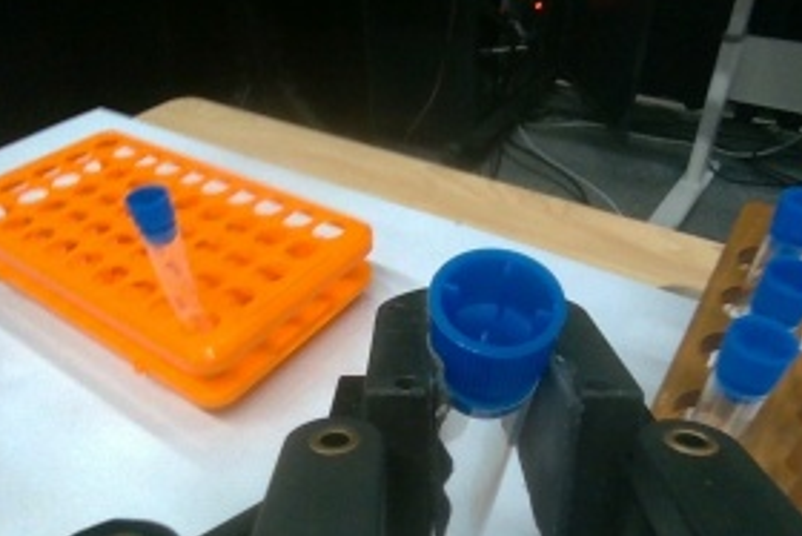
<question>Give the depth of the blue-capped test tube @ 150,207 relative to the camera. (in inches)</question>
<answer>9.1 in</answer>
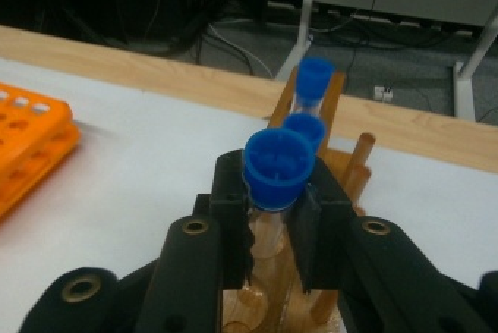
<question>Give the depth of the orange rack relative to the camera. (in inches)</question>
<answer>9.1 in</answer>
